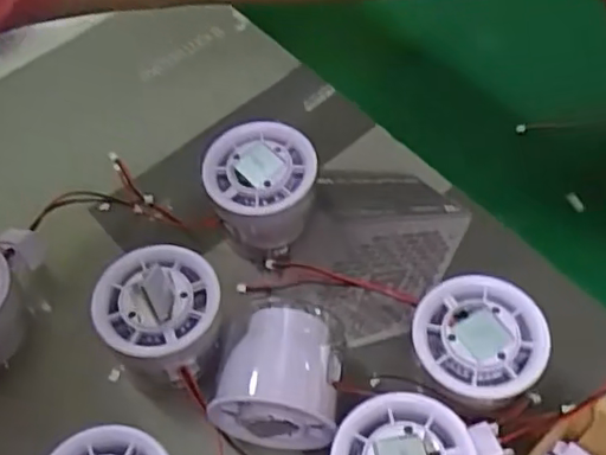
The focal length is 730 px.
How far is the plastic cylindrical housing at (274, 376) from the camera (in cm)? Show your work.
Opposite edges: (277, 300), (277, 449)
Actual size ≈ 6.9 cm
Size in pixels = 449 - 300 = 149 px
Distance = focal length * actual size / size in pixels = 730 * 6.9 / 149 = 33.8 cm
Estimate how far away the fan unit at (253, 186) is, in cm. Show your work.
Opposite edges: (261, 120), (261, 250)
Actual size ≈ 7.1 cm
Size in pixels = 250 - 120 = 130 px
Distance = focal length * actual size / size in pixels = 730 * 7.1 / 130 = 39.9 cm
